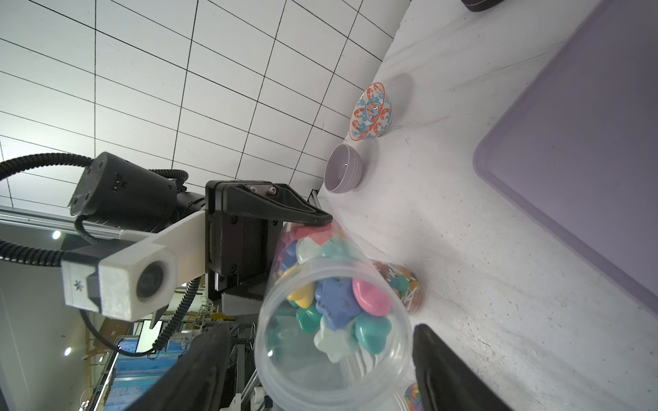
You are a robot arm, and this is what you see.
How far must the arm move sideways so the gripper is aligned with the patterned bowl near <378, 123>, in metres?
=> right: 0.116m
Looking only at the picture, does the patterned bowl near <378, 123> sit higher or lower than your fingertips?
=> higher
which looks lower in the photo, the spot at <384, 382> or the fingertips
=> the spot at <384, 382>
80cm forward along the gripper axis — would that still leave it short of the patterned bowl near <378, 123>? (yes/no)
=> no
